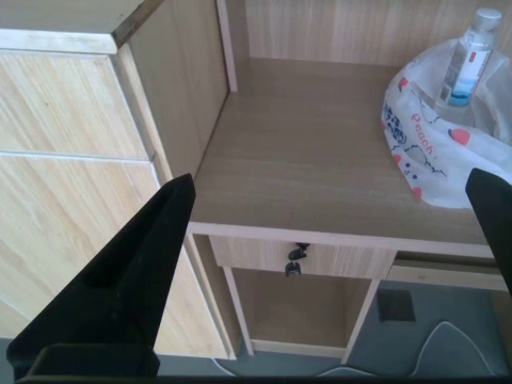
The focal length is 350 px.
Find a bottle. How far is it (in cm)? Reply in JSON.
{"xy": [475, 44], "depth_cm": 52.3}
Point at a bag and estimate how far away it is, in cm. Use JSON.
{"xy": [440, 148], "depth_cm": 48.0}
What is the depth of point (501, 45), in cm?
68.4
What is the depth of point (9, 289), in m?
0.690
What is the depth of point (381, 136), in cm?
59.7
